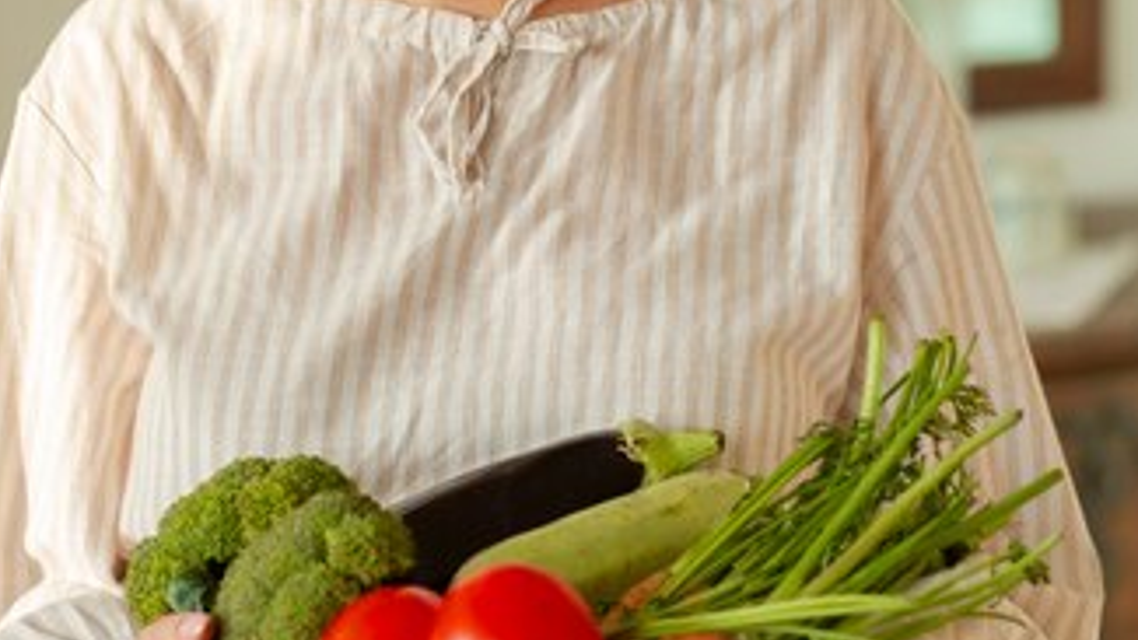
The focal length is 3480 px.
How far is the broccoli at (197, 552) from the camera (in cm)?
152.9
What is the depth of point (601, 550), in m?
1.501
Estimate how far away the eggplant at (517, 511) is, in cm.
158.0
